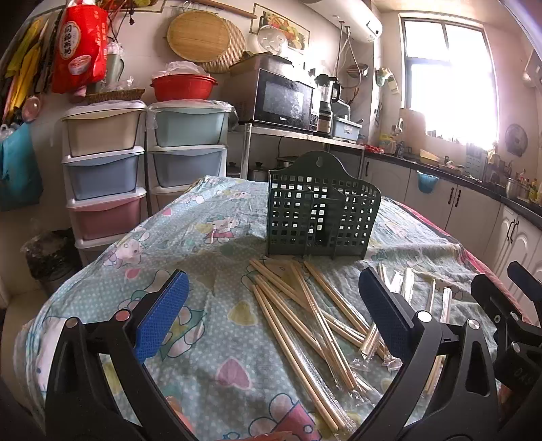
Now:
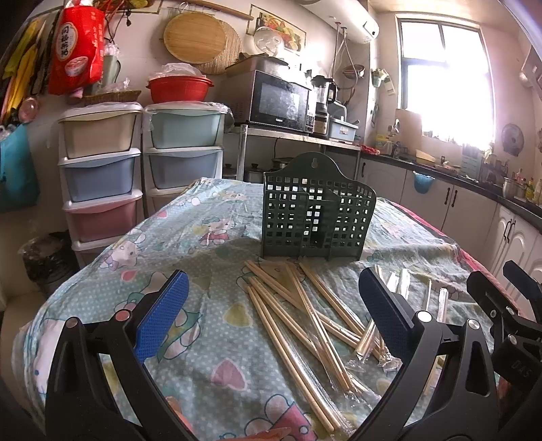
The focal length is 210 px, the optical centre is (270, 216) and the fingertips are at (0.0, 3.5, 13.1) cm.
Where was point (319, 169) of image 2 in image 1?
[324, 167]
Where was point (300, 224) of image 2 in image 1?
[305, 223]
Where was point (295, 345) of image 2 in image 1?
[300, 344]
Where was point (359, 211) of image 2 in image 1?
[364, 210]
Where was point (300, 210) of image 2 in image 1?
[305, 209]
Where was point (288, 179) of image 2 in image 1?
[292, 178]
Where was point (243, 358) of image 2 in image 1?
[247, 356]
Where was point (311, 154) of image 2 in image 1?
[316, 153]
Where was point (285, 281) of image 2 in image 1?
[290, 279]
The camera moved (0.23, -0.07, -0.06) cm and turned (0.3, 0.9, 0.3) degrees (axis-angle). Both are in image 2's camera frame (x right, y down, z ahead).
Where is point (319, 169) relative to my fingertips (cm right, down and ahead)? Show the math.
In image 1: (324, 167)
Lens distortion: small
With the camera's turn undone = (324, 167) rotated by (-0.3, -0.9, -0.3) degrees = (320, 168)
Shift in x = 320 − 319 = 1 px, too small to triangulate
Depth by eye ≈ 35.1 cm
Right of the camera ≈ 8.5 cm
Down from the camera ≈ -8.2 cm
From the fingertips = (right, down, depth) − fingertips = (8.5, -8.2, 35.1) − (0.0, 3.5, 13.1) = (8.5, -11.7, 22.0) cm
Is that point where the fingertips would close? no
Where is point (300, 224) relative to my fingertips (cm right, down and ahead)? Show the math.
In image 1: (305, 223)
Lens distortion: small
With the camera's turn undone = (305, 223) rotated by (-0.3, -0.9, -0.3) degrees = (302, 224)
Shift in x = 302 − 300 = 2 px, too small to triangulate
Depth by eye ≈ 30.9 cm
Right of the camera = (x − centre x) × depth ÷ focal length = (300 − 270) × 30.9 ÷ 210 = 4.4 cm
Down from the camera = (y − centre y) × depth ÷ focal length = (224 − 216) × 30.9 ÷ 210 = 1.2 cm
From the fingertips = (right, down, depth) − fingertips = (4.4, 1.2, 30.9) − (0.0, 3.5, 13.1) = (4.4, -2.3, 17.8) cm
Is that point where the fingertips would close? no
